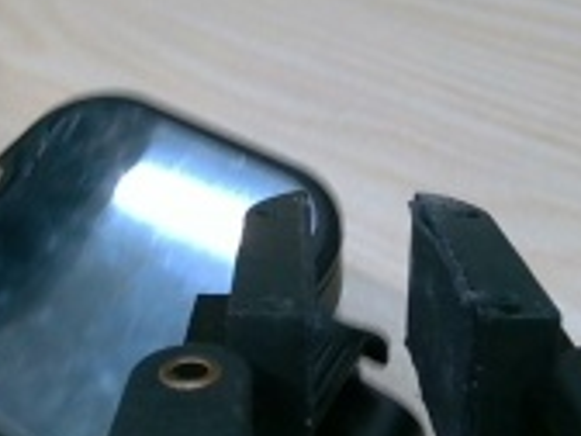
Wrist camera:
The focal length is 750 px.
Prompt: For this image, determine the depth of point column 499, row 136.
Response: 10.2 in

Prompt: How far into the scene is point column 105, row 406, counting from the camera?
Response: 4.2 in

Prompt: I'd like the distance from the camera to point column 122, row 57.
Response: 11.8 in

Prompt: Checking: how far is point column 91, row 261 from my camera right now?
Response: 5.0 in

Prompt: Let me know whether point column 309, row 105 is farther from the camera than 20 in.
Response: no

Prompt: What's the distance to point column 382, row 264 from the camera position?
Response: 9.2 in

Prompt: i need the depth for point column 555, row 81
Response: 10.8 in

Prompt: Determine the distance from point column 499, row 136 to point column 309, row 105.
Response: 2.7 in

